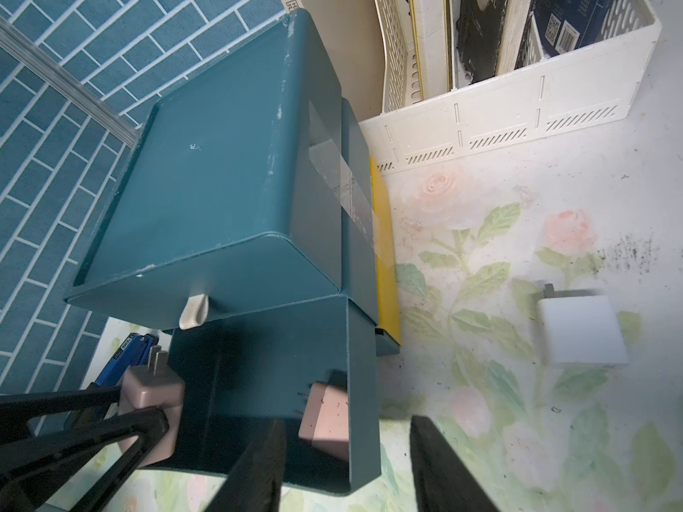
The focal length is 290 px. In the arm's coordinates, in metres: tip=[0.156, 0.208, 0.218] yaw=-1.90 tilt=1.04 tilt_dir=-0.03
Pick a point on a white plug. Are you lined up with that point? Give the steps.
White plug: pixel (582, 330)
Where the gripper would land if lowered straight down: (445, 432)
Offset right in the picture ≈ 0.120 m
Offset up in the picture ≈ 0.067 m
Picture right, in the arm's axes = (cos(yaw), sin(yaw)) = (cos(-1.90), sin(-1.90)) = (-0.323, -0.946)
Picture up, in the arm's axes = (-sin(yaw), cos(yaw)) = (0.946, -0.323)
Move = offset right × picture right + offset up × picture up = 0.120 × (-0.323, -0.946) + 0.067 × (0.946, -0.323) = (0.025, -0.135) m
New position = tip + move = (0.156, 0.208) + (0.025, -0.135) = (0.181, 0.073) m
Distance to move = √(0.025² + (-0.135)²) = 0.137 m
Lined up (within 0.02 m)? 0.137 ≥ 0.02, so no
